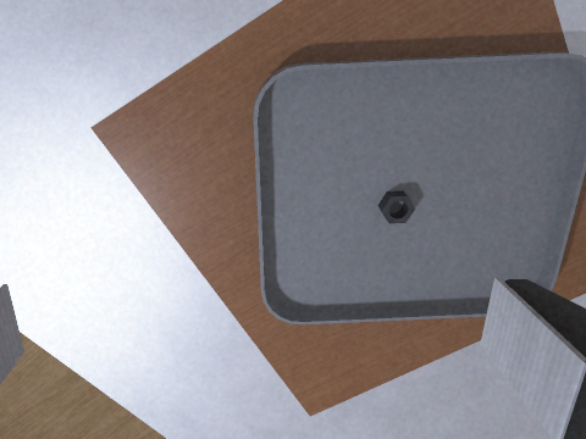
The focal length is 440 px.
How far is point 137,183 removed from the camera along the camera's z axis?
38.1 centimetres

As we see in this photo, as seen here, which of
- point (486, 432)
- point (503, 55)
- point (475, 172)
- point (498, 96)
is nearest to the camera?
point (503, 55)

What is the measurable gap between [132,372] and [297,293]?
201 millimetres

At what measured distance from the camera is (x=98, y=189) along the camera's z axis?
0.381 metres

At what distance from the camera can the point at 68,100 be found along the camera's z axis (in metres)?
0.349

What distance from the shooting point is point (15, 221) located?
15.15 inches

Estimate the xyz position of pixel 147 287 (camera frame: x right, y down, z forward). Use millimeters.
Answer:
(-144, 67, 424)

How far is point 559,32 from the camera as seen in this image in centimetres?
36.7

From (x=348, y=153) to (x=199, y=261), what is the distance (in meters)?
0.171

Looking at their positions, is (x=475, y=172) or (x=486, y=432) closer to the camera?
(x=475, y=172)

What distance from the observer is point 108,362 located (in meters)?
0.457

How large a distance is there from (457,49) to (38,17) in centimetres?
32.6

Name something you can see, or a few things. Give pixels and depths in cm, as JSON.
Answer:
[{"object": "nut", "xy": [402, 212], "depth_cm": 40.6}, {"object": "tray", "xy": [436, 146], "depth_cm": 39.1}]

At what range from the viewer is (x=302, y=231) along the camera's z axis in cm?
41.2

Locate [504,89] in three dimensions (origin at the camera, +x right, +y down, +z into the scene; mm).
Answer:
(172, -106, 377)

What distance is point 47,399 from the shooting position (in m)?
1.367

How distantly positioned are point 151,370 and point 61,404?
117.8 cm
